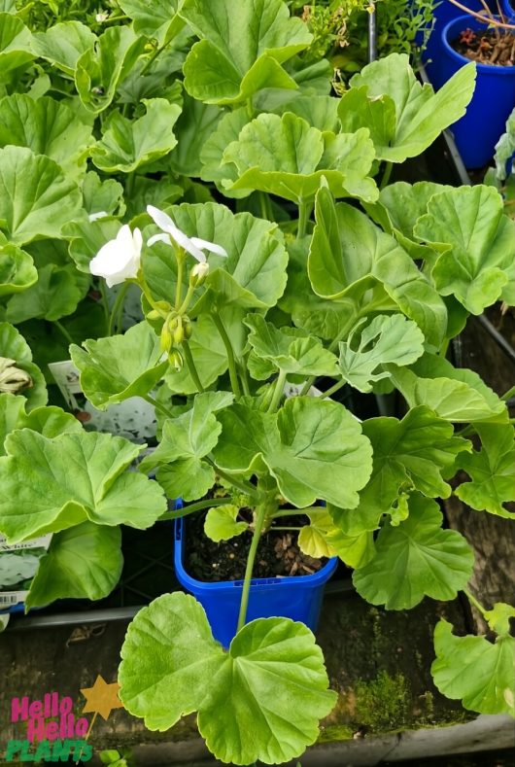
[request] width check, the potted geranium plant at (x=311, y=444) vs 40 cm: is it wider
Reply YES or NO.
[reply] NO
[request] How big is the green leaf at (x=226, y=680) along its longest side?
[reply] 9.5 cm
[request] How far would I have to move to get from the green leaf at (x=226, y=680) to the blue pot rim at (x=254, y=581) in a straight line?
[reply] 7.5 cm
